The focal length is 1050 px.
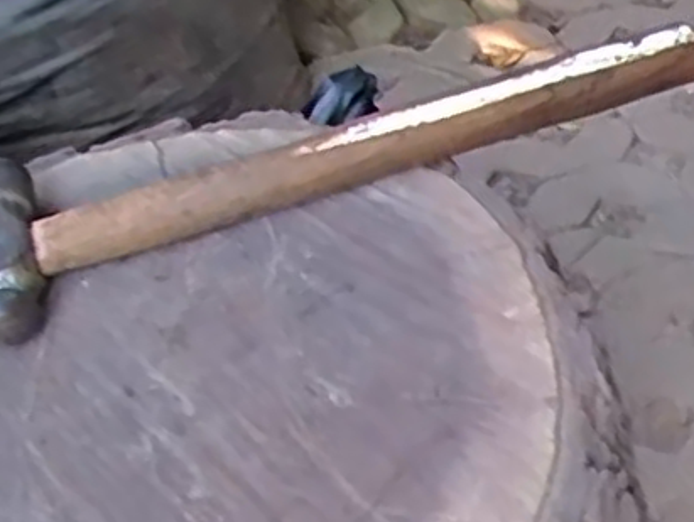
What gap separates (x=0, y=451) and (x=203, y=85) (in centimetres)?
67.3

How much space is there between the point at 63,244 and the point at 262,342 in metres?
0.080

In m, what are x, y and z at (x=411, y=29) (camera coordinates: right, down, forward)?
(0.075, -0.271, 1.220)

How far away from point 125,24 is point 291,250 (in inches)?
21.41

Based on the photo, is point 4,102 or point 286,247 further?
point 4,102

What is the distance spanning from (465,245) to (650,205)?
634mm

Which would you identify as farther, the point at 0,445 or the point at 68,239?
the point at 68,239

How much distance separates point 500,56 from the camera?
1.176 metres

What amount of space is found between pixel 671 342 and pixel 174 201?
55.1cm

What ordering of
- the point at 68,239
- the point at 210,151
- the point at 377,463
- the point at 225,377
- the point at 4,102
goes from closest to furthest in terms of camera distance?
1. the point at 377,463
2. the point at 225,377
3. the point at 68,239
4. the point at 210,151
5. the point at 4,102

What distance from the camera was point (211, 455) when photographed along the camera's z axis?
313 mm

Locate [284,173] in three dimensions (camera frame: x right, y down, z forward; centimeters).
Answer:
(-2.2, -3.2, 38.1)

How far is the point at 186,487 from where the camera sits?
0.306 m

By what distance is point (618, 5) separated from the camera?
127.1cm

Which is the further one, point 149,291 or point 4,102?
point 4,102

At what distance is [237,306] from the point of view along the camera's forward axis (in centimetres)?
36.1

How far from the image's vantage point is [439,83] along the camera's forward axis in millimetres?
1169

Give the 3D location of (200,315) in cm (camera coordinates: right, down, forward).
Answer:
(-4.9, 1.8, 36.0)

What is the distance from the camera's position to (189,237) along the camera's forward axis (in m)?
0.383

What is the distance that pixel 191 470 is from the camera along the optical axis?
0.310 meters

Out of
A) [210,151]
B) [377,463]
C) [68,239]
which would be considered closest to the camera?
[377,463]

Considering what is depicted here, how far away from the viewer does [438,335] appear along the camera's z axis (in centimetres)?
33.8

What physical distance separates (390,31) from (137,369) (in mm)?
932
